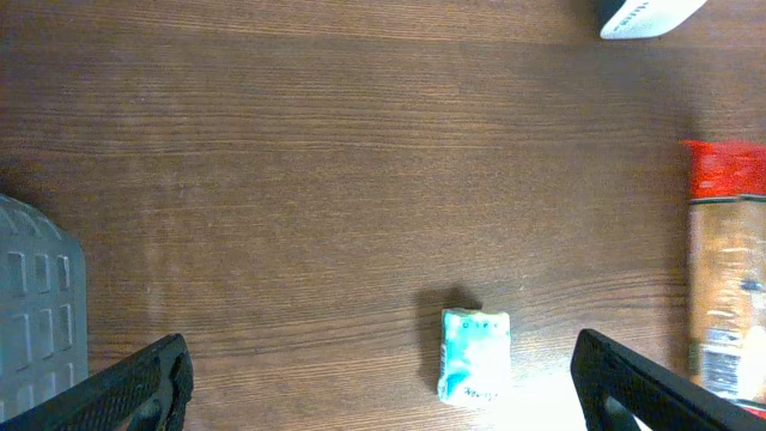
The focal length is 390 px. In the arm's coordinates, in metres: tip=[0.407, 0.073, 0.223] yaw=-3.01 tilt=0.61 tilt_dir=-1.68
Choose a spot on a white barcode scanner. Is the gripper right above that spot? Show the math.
White barcode scanner: pixel (631, 18)
Spot straight below the gripper: (337, 292)
Error right in the picture: about 0.272 m
Error up in the picture: about 0.260 m
Picture right, in the arm's axes = (cos(yaw), sin(yaw)) = (cos(-3.01), sin(-3.01)) = (-0.991, -0.131)
Picture up, in the arm's axes = (-sin(yaw), cos(yaw)) = (0.131, -0.991)
Move = error right * picture right + error up * picture up = 0.272 * (-0.991, -0.131) + 0.260 * (0.131, -0.991) = (-0.235, -0.293) m
Target = tip + move = (0.407, 0.073) + (-0.235, -0.293) = (0.172, -0.220) m
Distance to move = sqrt((-0.235)^2 + (-0.293)^2) = 0.376 m
Lined up (within 0.02 m)? 0.376 >= 0.02, so no
